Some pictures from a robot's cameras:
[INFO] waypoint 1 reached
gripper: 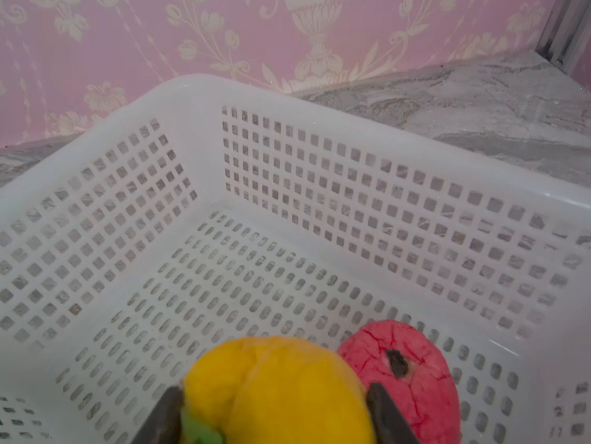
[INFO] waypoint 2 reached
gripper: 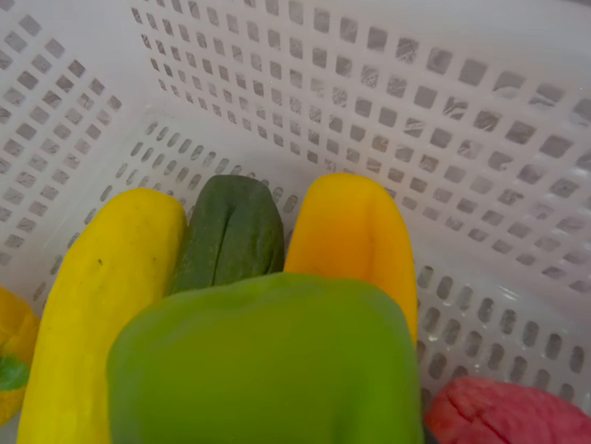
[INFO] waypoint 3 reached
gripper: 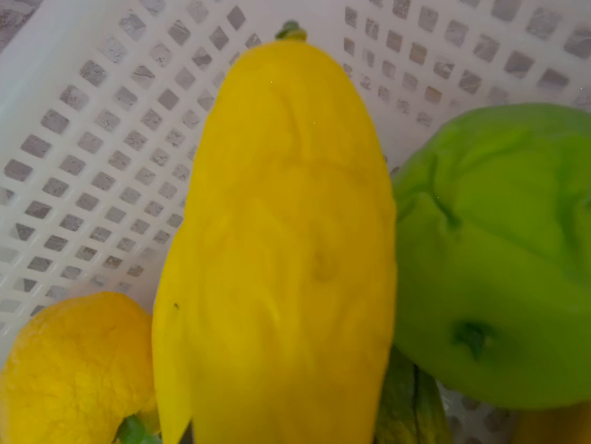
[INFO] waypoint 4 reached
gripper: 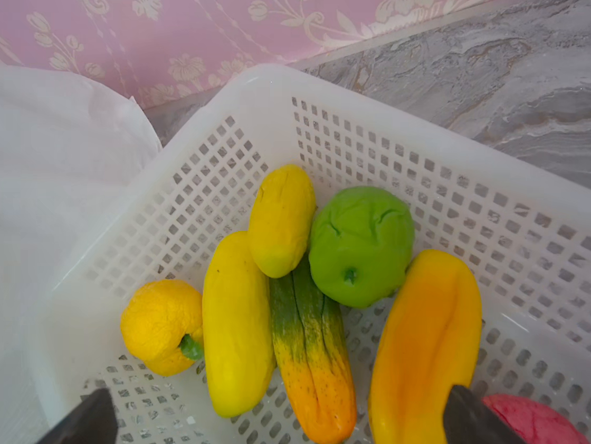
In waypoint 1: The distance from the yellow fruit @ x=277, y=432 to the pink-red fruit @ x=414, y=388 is eleven centimetres.
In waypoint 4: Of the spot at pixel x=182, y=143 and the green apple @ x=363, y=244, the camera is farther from the spot at pixel x=182, y=143.
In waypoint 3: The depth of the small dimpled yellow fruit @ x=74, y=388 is twelve centimetres.
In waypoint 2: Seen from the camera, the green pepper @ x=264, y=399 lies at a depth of six centimetres.
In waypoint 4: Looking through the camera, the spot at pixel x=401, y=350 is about twenty-two centimetres away.
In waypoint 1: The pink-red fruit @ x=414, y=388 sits seventeen centimetres from the camera.
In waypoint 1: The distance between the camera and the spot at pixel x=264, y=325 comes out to twenty-six centimetres.
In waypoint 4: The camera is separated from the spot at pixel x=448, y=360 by twenty-one centimetres.
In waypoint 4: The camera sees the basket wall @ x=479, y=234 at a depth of twenty-three centimetres.
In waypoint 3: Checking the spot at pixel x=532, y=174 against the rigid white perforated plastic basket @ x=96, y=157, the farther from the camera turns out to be the rigid white perforated plastic basket @ x=96, y=157.
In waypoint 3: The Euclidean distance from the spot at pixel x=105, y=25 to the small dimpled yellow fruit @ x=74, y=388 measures twelve centimetres.
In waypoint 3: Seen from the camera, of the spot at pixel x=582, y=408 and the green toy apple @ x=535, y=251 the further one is the spot at pixel x=582, y=408.
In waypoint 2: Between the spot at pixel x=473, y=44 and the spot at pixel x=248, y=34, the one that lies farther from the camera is the spot at pixel x=248, y=34.
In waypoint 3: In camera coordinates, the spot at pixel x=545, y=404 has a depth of nine centimetres.
